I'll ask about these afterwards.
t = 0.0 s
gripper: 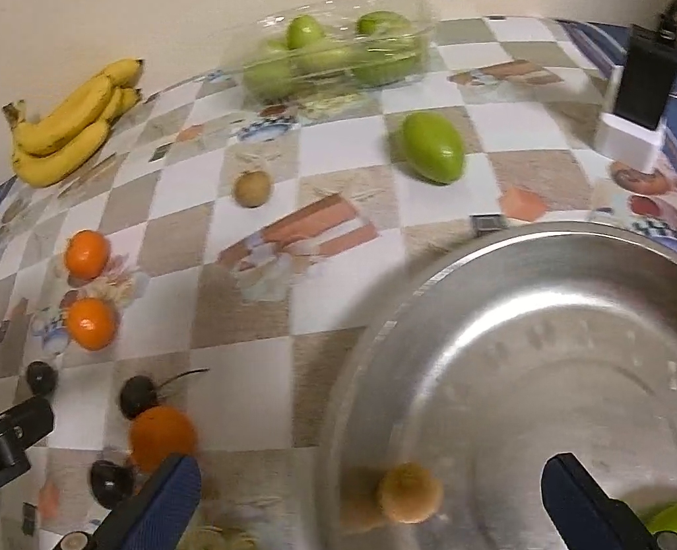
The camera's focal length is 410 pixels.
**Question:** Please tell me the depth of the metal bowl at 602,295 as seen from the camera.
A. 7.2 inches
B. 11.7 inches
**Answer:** A

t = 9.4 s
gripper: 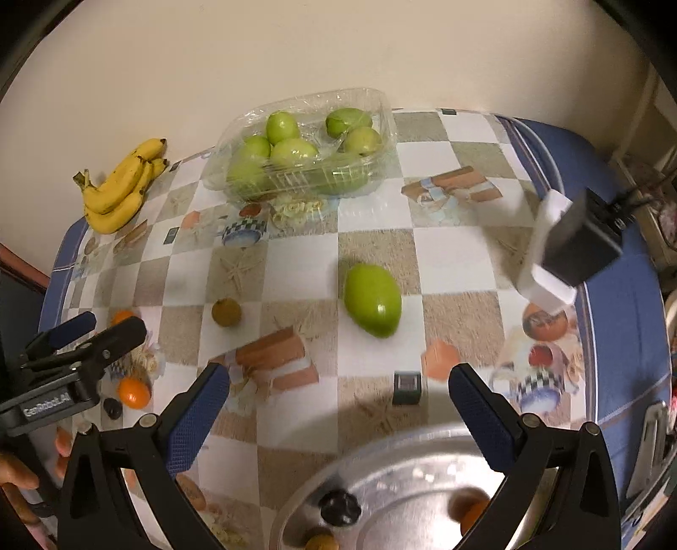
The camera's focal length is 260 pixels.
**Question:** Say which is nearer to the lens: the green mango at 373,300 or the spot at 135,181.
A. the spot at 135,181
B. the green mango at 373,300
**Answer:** B

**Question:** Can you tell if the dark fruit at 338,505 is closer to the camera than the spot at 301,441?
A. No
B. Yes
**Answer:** B

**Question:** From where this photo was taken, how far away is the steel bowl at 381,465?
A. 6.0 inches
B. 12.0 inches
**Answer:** A

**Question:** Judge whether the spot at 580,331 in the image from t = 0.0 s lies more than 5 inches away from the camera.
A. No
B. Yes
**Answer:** B

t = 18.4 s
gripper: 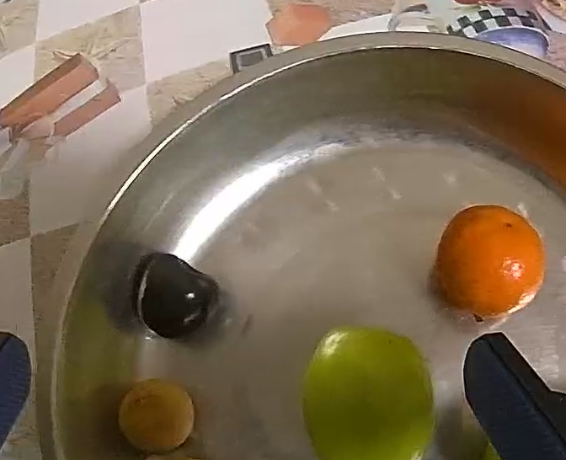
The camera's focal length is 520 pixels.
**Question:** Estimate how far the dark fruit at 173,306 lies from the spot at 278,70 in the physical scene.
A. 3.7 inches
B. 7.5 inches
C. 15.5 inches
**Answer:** A

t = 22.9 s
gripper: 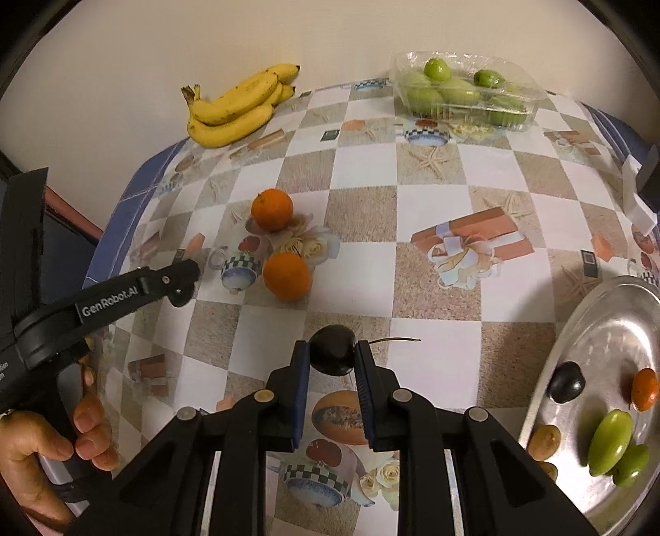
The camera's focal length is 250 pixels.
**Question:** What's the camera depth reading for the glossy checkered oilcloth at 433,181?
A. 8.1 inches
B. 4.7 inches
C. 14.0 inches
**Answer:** A

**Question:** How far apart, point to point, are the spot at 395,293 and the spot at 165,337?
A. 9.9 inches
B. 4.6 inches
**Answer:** A

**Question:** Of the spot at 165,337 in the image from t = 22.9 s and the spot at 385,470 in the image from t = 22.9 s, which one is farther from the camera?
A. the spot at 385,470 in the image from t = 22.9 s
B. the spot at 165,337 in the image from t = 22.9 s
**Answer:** B

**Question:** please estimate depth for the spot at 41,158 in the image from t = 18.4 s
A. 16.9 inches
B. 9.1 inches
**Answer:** B

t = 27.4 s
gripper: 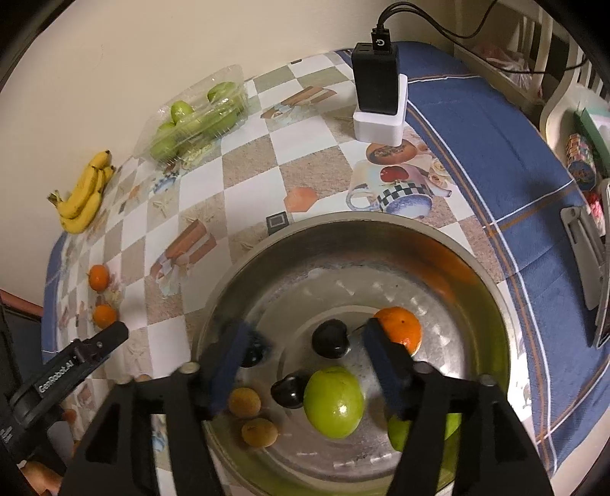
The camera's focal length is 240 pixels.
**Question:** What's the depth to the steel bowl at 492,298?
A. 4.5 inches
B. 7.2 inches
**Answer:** A

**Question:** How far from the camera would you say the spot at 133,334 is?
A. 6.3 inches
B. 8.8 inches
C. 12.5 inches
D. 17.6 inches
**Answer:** B

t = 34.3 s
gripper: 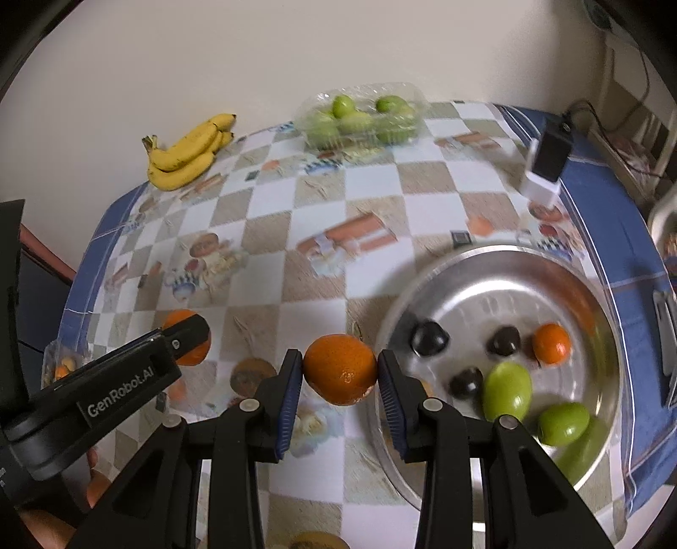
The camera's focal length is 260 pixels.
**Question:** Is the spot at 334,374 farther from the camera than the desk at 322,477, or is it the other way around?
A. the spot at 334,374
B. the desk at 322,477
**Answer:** B

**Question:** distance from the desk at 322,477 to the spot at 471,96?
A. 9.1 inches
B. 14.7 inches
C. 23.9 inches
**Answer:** C

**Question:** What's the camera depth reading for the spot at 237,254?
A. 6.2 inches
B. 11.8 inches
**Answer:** B

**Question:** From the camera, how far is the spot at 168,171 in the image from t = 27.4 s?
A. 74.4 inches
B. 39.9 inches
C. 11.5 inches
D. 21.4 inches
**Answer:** C

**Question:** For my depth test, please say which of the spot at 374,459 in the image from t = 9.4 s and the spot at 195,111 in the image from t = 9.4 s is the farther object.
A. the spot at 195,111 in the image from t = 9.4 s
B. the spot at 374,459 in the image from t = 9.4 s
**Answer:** A

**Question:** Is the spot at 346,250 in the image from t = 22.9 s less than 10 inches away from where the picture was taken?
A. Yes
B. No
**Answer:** A

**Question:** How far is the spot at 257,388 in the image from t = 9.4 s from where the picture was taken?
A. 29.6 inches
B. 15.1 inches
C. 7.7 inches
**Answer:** C

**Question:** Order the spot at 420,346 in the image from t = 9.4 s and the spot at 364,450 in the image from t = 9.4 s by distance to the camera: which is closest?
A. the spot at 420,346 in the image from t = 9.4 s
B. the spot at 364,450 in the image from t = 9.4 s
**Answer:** B

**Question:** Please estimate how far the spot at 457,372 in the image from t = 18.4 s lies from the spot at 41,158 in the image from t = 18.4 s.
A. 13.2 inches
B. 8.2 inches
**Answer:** B

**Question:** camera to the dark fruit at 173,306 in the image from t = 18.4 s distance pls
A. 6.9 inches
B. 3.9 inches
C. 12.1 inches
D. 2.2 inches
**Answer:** A

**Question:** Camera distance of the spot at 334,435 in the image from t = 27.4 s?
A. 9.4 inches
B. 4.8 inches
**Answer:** B

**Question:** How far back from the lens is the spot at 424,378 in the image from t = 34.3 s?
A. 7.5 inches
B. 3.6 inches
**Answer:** A

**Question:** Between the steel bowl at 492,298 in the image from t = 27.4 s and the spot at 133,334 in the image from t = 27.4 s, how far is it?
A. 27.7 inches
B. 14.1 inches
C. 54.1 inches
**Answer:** B

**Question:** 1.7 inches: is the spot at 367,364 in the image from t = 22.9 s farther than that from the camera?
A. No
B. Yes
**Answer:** B

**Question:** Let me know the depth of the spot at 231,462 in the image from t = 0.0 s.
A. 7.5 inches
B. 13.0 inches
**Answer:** A

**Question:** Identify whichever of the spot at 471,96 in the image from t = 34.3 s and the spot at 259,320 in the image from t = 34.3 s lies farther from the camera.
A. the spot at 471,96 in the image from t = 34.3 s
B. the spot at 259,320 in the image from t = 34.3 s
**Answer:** A

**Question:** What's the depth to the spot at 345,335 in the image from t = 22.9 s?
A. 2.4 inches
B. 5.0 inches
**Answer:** B

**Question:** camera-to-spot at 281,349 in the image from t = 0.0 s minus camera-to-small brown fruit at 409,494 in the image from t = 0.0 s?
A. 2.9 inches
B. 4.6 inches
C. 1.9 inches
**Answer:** A

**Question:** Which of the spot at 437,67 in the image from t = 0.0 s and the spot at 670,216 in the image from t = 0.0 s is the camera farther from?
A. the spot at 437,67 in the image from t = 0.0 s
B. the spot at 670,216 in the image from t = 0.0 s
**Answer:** A

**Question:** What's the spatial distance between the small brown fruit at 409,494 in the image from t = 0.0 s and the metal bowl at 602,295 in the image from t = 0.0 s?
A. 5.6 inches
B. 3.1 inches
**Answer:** A

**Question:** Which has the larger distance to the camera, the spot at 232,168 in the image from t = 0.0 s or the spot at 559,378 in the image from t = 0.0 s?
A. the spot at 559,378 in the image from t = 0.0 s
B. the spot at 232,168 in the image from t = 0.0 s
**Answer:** B

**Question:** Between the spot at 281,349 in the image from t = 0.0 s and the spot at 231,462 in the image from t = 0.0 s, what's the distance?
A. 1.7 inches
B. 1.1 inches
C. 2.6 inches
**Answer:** C

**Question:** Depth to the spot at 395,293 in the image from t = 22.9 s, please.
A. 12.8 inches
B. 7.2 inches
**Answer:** B

